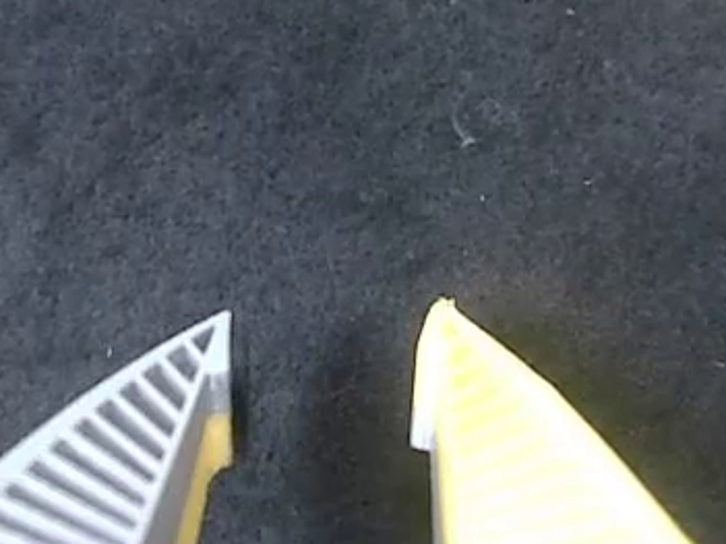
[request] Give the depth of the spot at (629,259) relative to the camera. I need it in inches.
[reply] 5.5 in.
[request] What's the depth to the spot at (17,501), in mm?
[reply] 93 mm.
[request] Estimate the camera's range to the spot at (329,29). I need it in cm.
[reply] 14.4 cm.
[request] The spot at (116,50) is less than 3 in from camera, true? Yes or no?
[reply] No.
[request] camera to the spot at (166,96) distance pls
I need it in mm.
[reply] 145 mm.
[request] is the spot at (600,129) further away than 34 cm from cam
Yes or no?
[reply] No.
